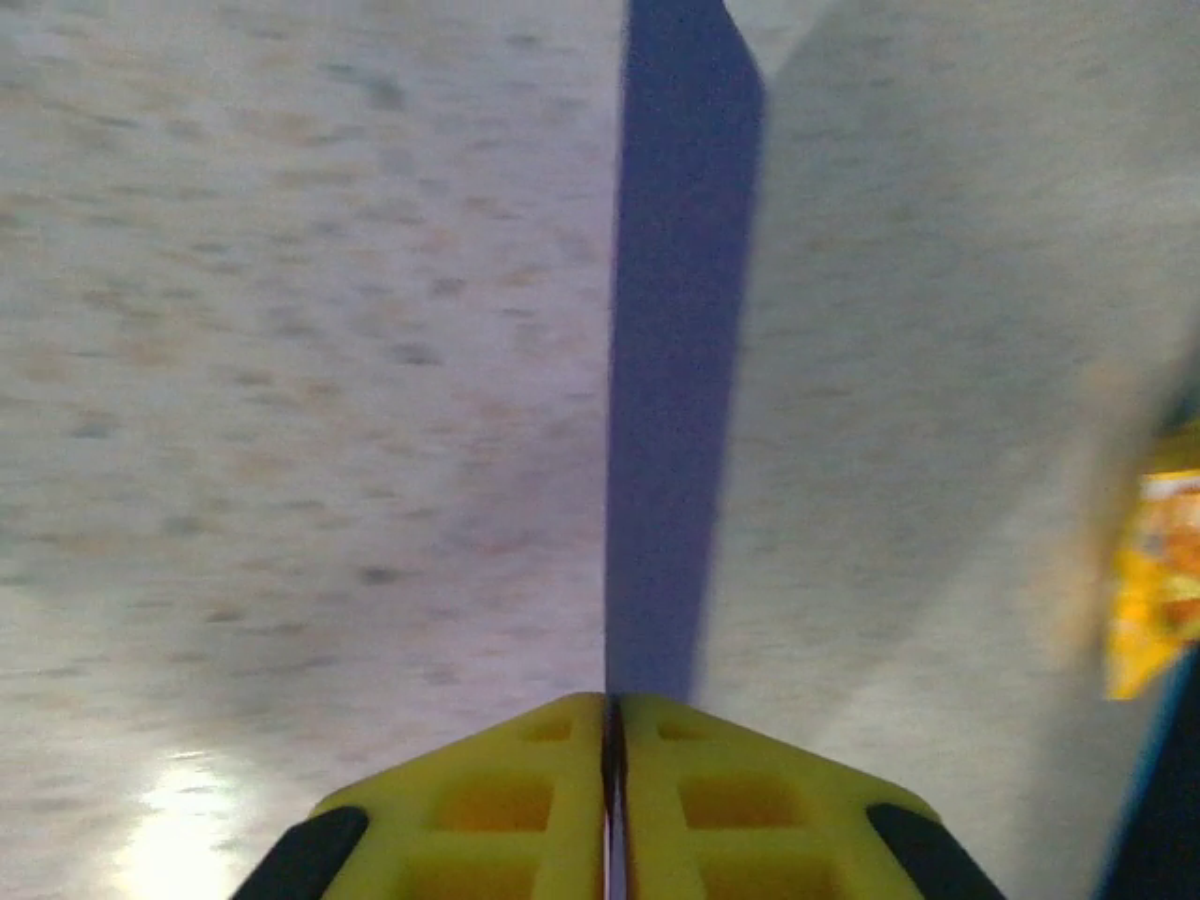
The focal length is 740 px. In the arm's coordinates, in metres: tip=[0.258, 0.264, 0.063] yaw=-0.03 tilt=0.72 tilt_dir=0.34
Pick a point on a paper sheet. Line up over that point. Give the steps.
Paper sheet: pixel (685, 375)
Spot straight below the gripper: (439, 608)
Offset right in the image ≈ 0.057 m
Offset up in the image ≈ 0.037 m
Image right, in the arm's axes = (cos(yaw), sin(yaw)) = (cos(-0.03), sin(-0.03)) = (1.000, -0.030)
Image up, in the arm's axes = (-sin(yaw), cos(yaw)) = (0.030, 1.000)
Move = offset right · image right + offset up · image up = 0.057 · (1.000, -0.030) + 0.037 · (0.030, 1.000) = (0.058, 0.035) m
New position = tip + move = (0.258, 0.264) + (0.058, 0.035) = (0.316, 0.299) m
Length of the move = √(0.058² + 0.035²) = 0.068 m
Lined up before moving (within 0.02 m)? 0.068 ≥ 0.02, so no
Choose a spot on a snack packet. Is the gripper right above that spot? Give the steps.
Snack packet: pixel (1154, 582)
Spot straight below the gripper: (439, 608)
Offset right in the image ≈ 0.321 m
Offset up in the image ≈ -0.071 m (as if seen from straight overhead; perspective puts the point's pixel above the landing spot)
Image right, in the arm's axes = (cos(yaw), sin(yaw)) = (cos(-0.03), sin(-0.03)) = (1.000, -0.030)
Image up, in the arm's axes = (-sin(yaw), cos(yaw)) = (0.030, 1.000)
Move = offset right · image right + offset up · image up = 0.321 · (1.000, -0.030) + (-0.071) · (0.030, 1.000) = (0.319, -0.081) m
New position = tip + move = (0.258, 0.264) + (0.319, -0.081) = (0.577, 0.183) m
Length of the move = √(0.319² + (-0.081)²) = 0.329 m
Lined up (within 0.02 m)? 0.329 ≥ 0.02, so no
